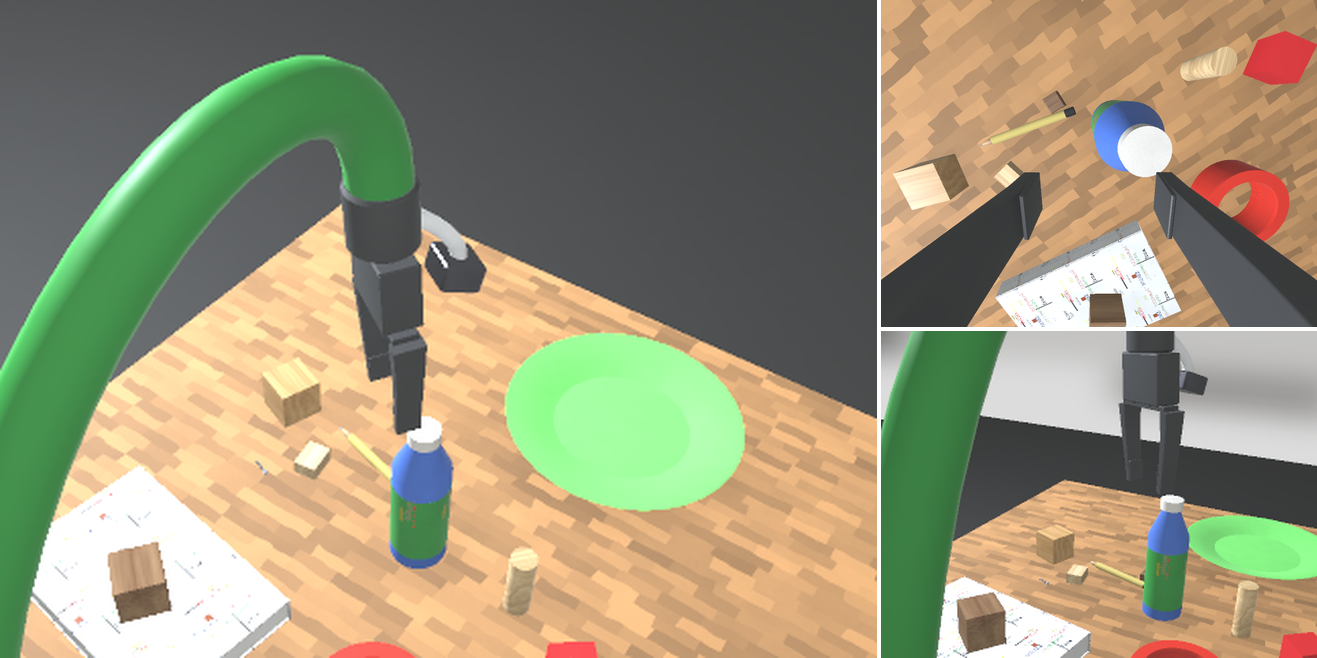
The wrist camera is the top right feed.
### Along the line the hand is pointing, how far ahead of the fingertips does the cylinder lie, in cm?
11.8 cm or so.

### Along the line the hand is pointing, how far ahead of the fingertips does the pen lie, in cm?
16.6 cm or so.

### Along the line the hand is pointing, how far ahead of the fingertips does the block near column 1054, row 102 lie, in cm?
16.0 cm or so.

### Along the line the hand is pointing, how far ahead of the fingertips does the bottle lie, in cm?
1.5 cm or so.

### Along the line the hand is pointing, how far ahead of the fingertips does the cube near column 931, row 181 lie, in cm?
12.4 cm or so.

### Along the line the hand is pointing, how far ahead of the fingertips does the roll of tape lie, in cm?
16.6 cm or so.

### Is the gripper more to the left than the block near column 1054, row 102 is? (Y/N)
N

